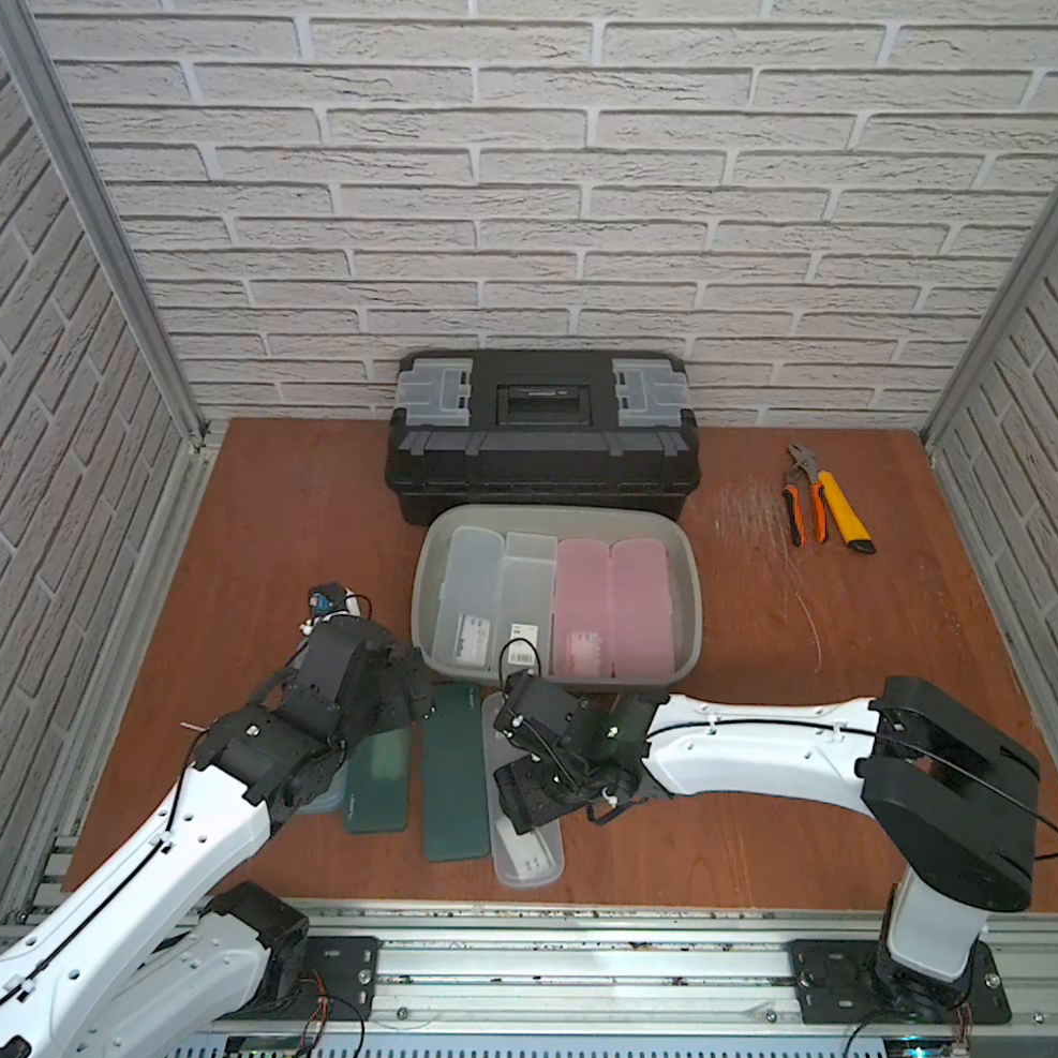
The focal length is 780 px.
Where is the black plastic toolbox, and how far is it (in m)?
(482, 428), 0.987 m
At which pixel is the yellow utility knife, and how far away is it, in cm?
(857, 537), 109.1 cm
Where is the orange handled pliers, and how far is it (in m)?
(806, 466), 1.184 m
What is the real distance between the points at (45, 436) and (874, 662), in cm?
103.4
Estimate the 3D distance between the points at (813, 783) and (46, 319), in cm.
92.5
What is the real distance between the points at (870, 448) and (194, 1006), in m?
1.121
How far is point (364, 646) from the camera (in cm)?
61.8
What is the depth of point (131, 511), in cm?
110.3
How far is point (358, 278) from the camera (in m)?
1.068
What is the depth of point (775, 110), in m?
0.890
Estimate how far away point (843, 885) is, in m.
0.821
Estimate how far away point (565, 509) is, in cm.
105.1
